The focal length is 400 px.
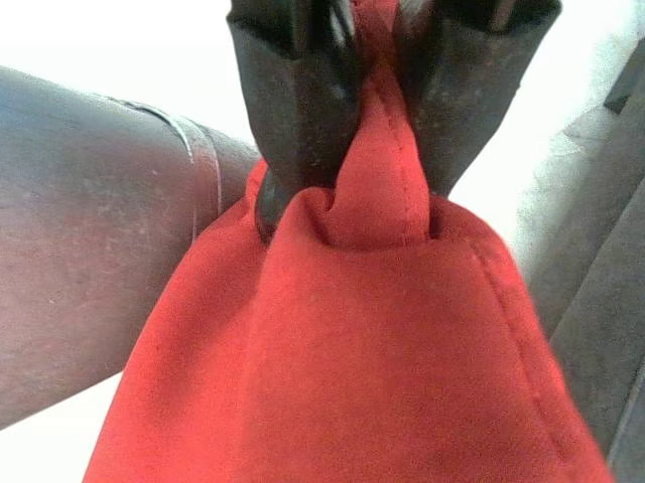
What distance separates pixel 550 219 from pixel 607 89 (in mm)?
235

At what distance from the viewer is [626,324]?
37.2 cm

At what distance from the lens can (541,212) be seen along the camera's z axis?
0.669m

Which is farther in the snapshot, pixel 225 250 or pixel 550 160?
pixel 550 160

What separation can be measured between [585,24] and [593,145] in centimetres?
19.6

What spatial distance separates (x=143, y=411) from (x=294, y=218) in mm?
54

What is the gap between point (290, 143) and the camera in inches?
2.42

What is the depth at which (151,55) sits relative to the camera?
619 millimetres

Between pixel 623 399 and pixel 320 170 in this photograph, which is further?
pixel 623 399

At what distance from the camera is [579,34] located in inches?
25.31

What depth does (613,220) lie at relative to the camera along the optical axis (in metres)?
0.458

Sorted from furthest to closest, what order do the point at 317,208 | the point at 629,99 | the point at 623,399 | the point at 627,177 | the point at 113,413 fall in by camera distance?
1. the point at 629,99
2. the point at 627,177
3. the point at 623,399
4. the point at 113,413
5. the point at 317,208

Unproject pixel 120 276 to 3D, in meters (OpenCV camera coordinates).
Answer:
(-0.049, 0.007, 0.095)

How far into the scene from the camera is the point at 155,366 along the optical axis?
0.083m

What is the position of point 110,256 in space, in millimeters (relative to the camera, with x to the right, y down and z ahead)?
(-50, 2, 93)

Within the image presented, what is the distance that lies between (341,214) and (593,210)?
0.575 meters

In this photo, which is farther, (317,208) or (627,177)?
(627,177)

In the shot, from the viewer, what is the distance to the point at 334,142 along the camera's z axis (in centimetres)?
6.1

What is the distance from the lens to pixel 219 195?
123 millimetres

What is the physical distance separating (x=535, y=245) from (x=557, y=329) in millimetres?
259

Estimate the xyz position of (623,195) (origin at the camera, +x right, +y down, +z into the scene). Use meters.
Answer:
(0.353, -0.059, 0.463)

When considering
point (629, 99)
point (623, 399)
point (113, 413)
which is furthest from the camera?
point (629, 99)

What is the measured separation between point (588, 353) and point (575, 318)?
48 millimetres
